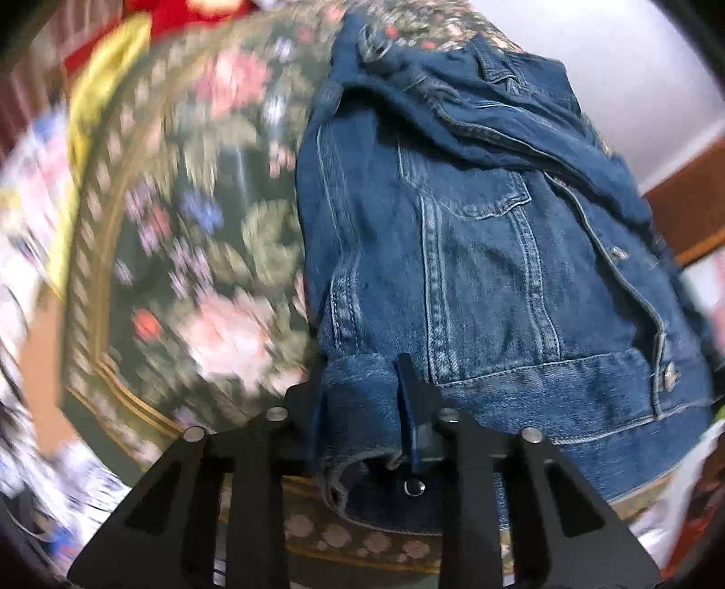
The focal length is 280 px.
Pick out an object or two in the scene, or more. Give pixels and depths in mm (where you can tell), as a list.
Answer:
- blue denim jacket (476,254): 154 mm
- floral blanket (190,236): 125 mm
- yellow sheet (98,68)

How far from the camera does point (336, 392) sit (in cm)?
9.5

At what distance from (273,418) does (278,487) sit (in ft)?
0.078

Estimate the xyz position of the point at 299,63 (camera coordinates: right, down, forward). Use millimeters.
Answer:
(-50, -179, 159)

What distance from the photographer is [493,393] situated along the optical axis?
124 millimetres

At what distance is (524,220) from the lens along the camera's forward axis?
0.570 ft

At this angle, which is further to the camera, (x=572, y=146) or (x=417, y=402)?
(x=572, y=146)

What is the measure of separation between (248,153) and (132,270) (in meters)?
0.094

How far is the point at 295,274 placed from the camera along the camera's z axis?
0.144 m

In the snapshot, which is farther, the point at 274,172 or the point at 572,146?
the point at 572,146

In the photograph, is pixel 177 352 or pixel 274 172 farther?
pixel 274 172

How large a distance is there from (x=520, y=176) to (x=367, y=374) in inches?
8.00

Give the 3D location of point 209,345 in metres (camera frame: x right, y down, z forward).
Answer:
(-0.076, 0.026, 0.120)

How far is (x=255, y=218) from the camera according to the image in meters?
0.142

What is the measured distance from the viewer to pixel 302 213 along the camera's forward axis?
0.493ft

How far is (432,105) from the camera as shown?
178 millimetres

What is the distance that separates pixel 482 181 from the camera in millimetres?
186

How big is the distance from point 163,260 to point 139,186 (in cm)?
4.9
